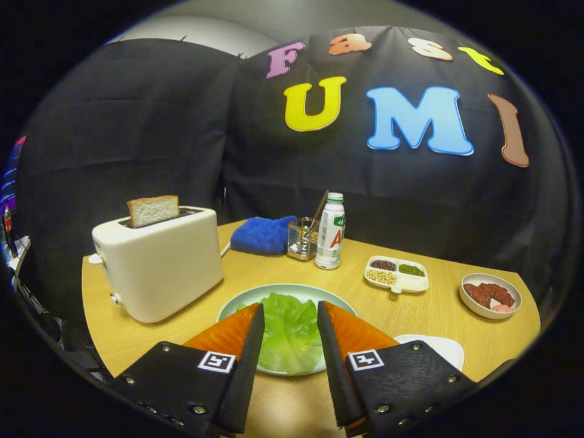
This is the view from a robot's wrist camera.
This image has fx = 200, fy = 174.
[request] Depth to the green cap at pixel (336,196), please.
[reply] 43.3 cm
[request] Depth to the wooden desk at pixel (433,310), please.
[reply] 26.9 cm
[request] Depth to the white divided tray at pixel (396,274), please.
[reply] 40.2 cm
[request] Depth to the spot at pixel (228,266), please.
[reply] 45.1 cm
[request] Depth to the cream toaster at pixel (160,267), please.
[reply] 22.7 cm
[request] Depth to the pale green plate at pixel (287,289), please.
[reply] 33.7 cm
